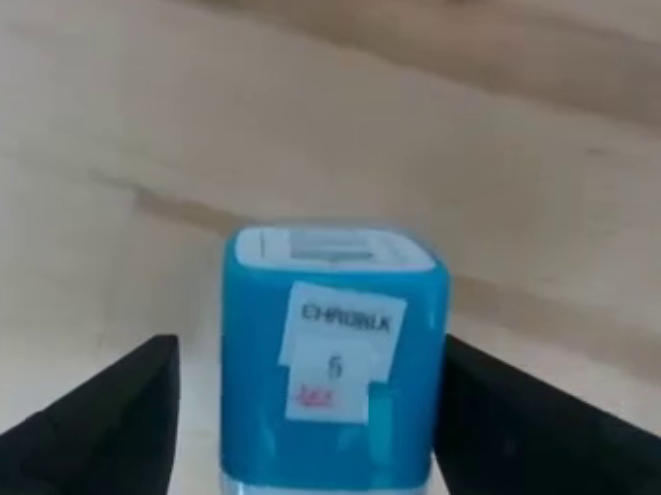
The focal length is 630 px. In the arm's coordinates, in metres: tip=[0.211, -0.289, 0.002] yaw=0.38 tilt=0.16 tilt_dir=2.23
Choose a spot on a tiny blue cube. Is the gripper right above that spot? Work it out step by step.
Tiny blue cube: pixel (332, 375)
Where the gripper would land: (307, 363)
Offset right in the picture ≈ 0.003 m
Offset up in the picture ≈ 0.007 m
Picture right, in the arm's axes = (cos(yaw), sin(yaw)) = (cos(0.38), sin(0.38)) = (0.929, 0.371)
Picture up, in the arm's axes = (-sin(yaw), cos(yaw)) = (-0.371, 0.929)
Move = offset right × picture right + offset up × picture up = 0.003 × (0.929, 0.371) + 0.007 × (-0.371, 0.929) = (0.000, 0.008) m
New position = tip + move = (0.211, -0.289) + (0.000, 0.008) = (0.211, -0.281) m
Distance to move = √(0.000² + 0.008²) = 0.008 m
Lined up (within 0.02 m)? 0.008 < 0.02, so yes
